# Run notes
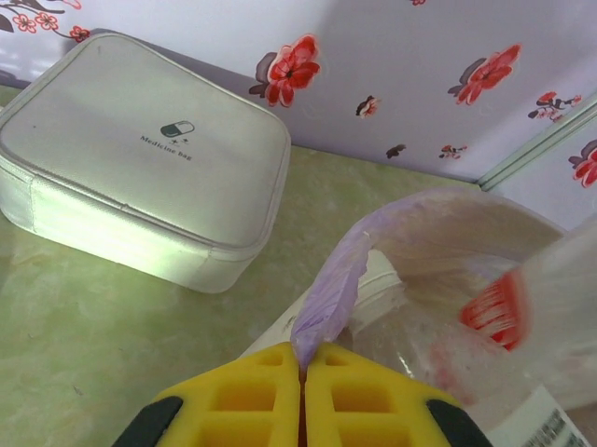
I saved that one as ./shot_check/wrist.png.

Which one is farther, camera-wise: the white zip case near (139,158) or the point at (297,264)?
point at (297,264)
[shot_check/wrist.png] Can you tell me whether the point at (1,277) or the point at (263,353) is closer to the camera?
point at (263,353)
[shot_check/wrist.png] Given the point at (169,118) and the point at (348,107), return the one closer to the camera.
point at (169,118)
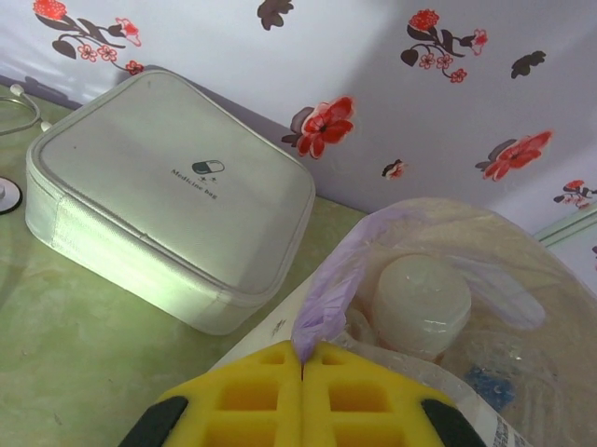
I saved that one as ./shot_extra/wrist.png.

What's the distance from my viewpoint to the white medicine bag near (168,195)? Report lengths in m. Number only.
0.352
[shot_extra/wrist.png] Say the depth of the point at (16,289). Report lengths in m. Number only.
0.323
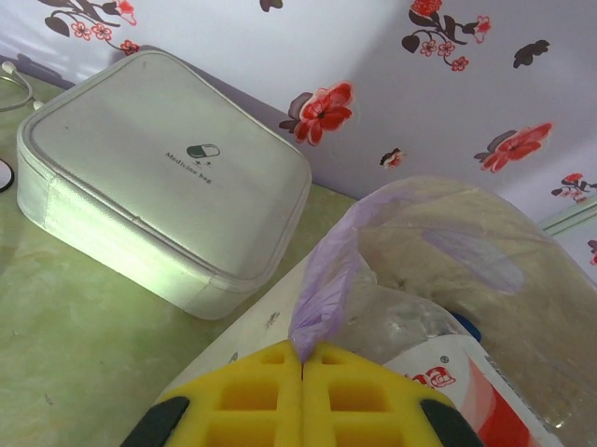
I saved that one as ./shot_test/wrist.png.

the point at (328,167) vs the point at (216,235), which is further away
point at (328,167)
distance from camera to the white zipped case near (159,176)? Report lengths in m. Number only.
0.348
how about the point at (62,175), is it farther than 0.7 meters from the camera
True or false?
false
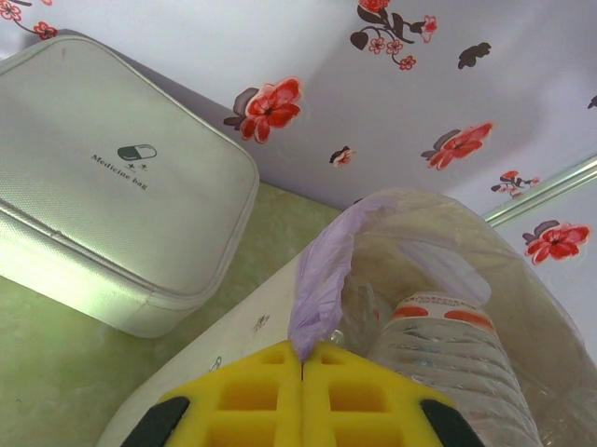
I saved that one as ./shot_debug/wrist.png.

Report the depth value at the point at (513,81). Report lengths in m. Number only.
0.521
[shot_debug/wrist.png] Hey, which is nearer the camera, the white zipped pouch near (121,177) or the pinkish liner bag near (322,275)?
pinkish liner bag
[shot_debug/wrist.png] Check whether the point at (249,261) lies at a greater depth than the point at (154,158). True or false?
true
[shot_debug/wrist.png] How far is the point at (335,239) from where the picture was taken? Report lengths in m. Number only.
0.128
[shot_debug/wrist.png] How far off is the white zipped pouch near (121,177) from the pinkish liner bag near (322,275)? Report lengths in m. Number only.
0.280
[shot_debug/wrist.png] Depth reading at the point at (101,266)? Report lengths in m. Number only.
0.286
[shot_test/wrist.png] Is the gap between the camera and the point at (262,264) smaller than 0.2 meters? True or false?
false
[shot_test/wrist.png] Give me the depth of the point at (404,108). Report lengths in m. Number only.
0.527
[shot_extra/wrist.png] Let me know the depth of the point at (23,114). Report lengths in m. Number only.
0.413
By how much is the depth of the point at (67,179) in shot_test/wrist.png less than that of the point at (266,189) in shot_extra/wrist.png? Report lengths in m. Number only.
0.128
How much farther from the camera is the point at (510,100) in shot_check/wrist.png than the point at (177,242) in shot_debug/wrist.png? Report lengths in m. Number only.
0.336
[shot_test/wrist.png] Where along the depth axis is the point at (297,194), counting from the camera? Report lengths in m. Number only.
0.441
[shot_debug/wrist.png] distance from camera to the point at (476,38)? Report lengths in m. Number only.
0.456
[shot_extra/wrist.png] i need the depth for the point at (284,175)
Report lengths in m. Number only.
0.460
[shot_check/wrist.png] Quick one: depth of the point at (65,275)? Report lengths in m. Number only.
0.348
